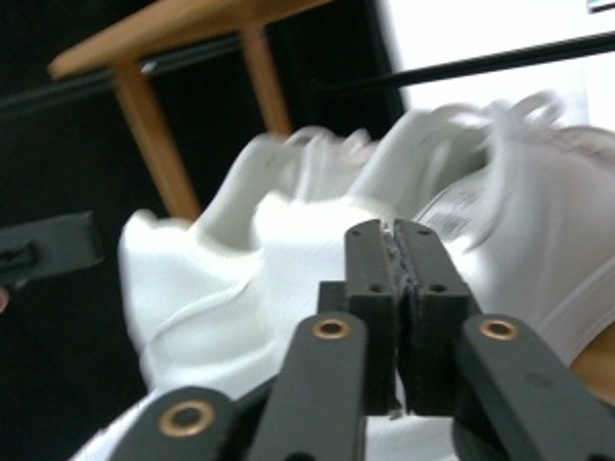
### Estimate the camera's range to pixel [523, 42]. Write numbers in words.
one hundred forty-one centimetres

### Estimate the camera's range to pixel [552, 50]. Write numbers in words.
ninety-nine centimetres

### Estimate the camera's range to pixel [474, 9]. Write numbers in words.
one hundred forty-three centimetres

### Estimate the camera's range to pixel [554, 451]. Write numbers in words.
four centimetres

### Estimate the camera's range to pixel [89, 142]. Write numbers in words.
one hundred sixteen centimetres

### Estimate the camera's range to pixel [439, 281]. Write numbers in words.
eight centimetres

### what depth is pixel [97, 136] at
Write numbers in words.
one hundred seventeen centimetres

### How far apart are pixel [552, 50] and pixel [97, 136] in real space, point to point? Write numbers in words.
one hundred thirteen centimetres

